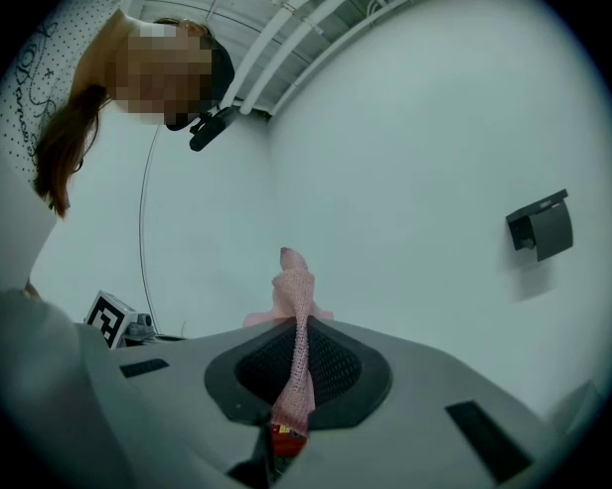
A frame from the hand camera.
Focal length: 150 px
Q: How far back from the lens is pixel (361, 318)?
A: From the lens, pixel (361, 318) is about 57.6 cm away.
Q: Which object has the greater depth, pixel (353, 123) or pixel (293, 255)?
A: Between pixel (353, 123) and pixel (293, 255), the object deeper in the scene is pixel (353, 123).
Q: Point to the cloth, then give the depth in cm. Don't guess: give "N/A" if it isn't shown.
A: (293, 287), 10.5 cm
